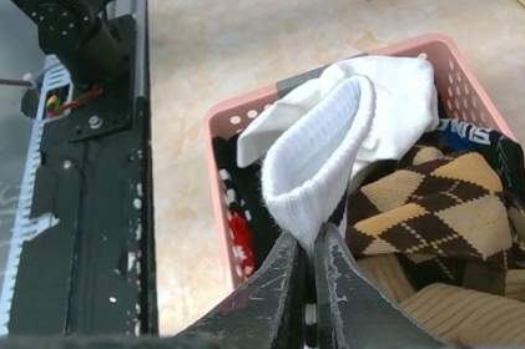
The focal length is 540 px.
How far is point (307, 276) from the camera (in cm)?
10.4
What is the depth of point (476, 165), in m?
0.33
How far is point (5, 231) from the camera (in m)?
0.51
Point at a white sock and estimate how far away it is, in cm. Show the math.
Pixel: (307, 165)
Endpoints: (283, 133), (349, 172)
Apparent size = √((349 − 283)² + (172 − 133)²) = 77 px
Actual size ≈ 2.1 cm
Depth = focal length × actual size ÷ apparent size = 540 × 2.1 ÷ 77 = 14.7 cm
